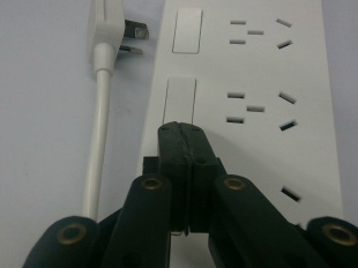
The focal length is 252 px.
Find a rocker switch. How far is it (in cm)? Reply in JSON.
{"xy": [179, 99], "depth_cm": 12.2}
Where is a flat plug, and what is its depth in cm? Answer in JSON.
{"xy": [109, 22], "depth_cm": 13.2}
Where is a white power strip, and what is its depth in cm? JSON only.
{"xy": [253, 99], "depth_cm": 11.7}
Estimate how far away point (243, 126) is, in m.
0.114
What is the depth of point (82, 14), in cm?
18.4
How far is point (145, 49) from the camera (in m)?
0.165
